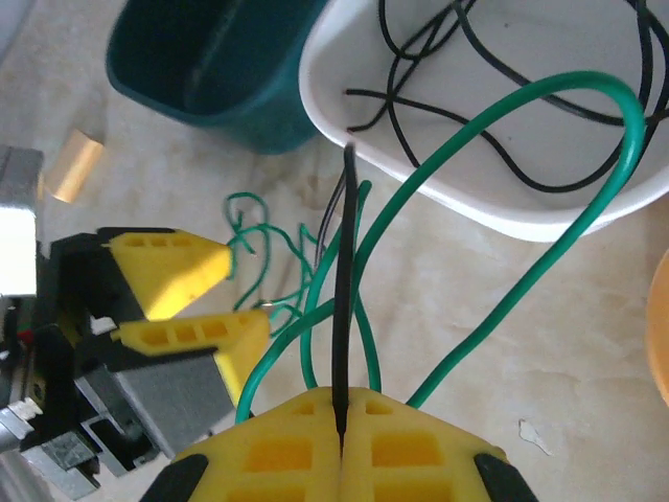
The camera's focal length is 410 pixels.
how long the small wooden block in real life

5.9 centimeters

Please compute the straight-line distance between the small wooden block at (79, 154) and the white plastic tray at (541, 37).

35.7 centimeters

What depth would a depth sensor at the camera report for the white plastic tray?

21.1 centimeters

